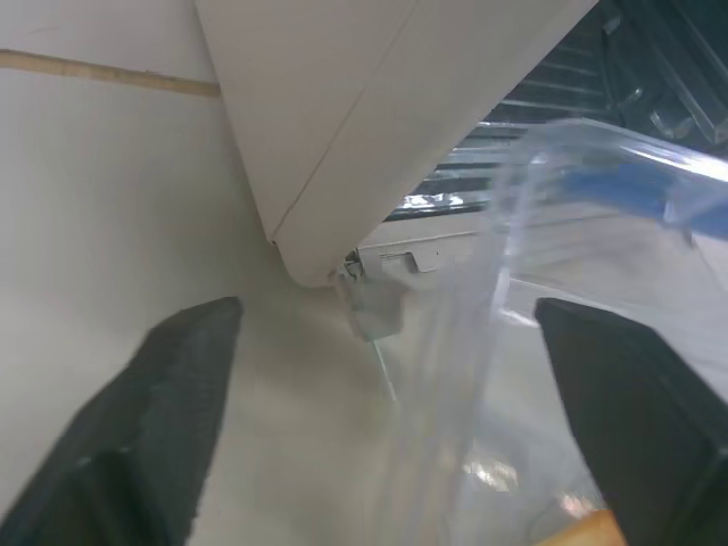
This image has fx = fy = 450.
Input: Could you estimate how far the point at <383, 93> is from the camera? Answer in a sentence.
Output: Seen from the camera, the point at <383, 93> lies at a depth of 9.1 cm.
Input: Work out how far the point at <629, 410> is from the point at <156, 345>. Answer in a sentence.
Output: A straight line from the point at <629, 410> to the point at <156, 345> would be 7.6 cm long.
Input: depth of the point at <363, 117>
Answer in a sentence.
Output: Relative to the camera, the point at <363, 117> sits at a depth of 9.7 cm.
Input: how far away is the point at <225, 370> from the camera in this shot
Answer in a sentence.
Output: Relative to the camera, the point at <225, 370> sits at a depth of 8.9 cm.
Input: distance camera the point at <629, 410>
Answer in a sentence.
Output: The camera sees the point at <629, 410> at a depth of 7.0 cm.
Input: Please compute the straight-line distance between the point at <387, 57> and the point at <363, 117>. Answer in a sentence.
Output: Between the point at <387, 57> and the point at <363, 117>, the distance is 1.4 cm.
